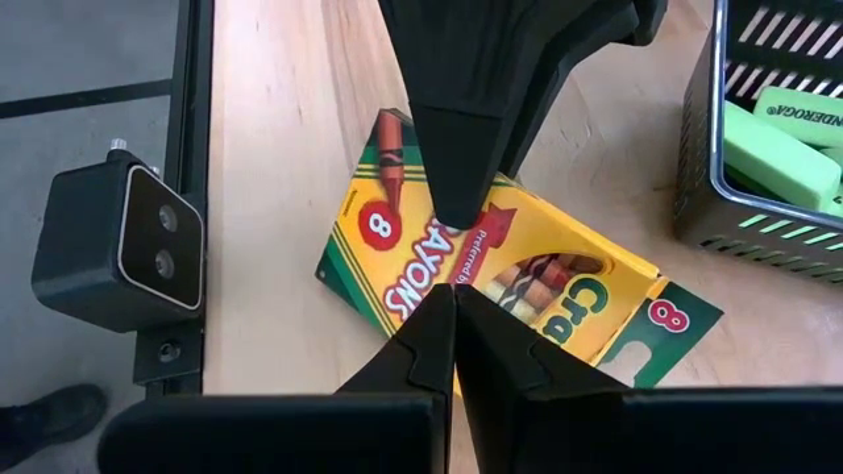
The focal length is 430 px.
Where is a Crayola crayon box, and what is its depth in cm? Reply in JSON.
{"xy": [581, 290], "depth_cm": 11.7}
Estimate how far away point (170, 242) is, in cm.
15.0
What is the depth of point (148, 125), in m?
1.304
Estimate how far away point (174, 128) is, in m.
0.211
